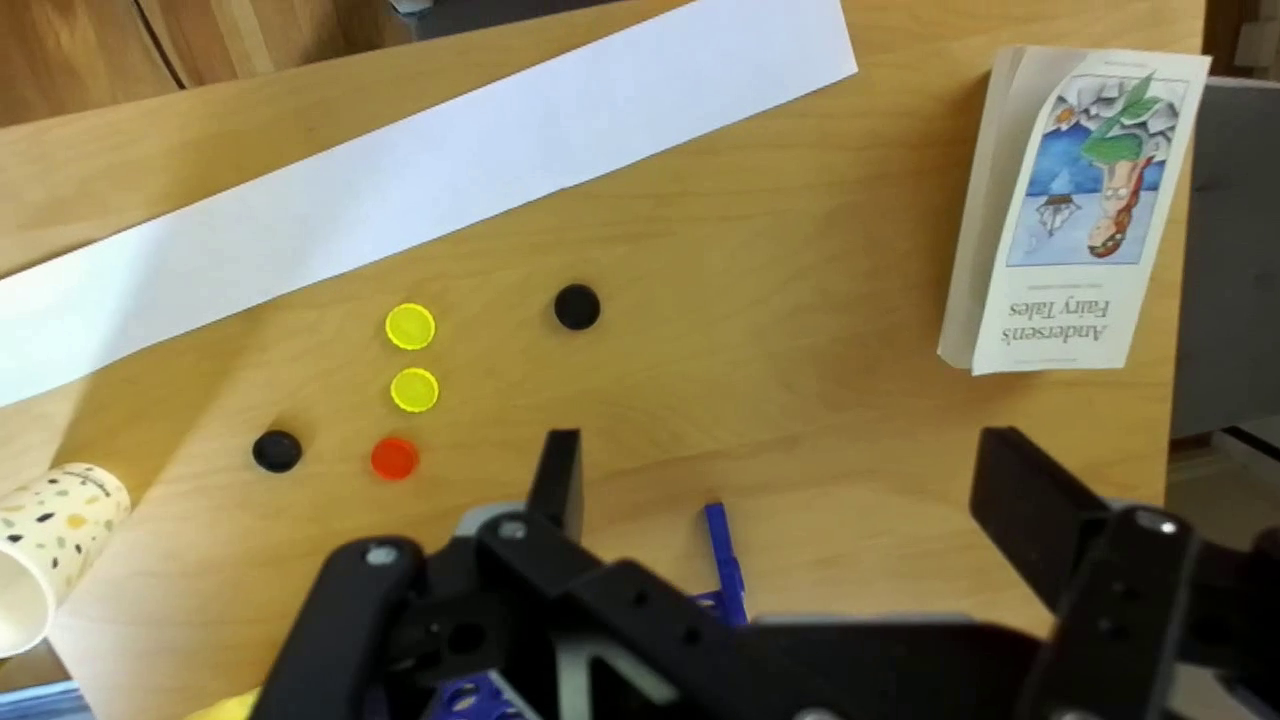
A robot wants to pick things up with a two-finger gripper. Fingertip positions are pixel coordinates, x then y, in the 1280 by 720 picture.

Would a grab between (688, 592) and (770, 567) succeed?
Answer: Yes

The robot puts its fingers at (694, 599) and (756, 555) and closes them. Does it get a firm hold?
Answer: Yes

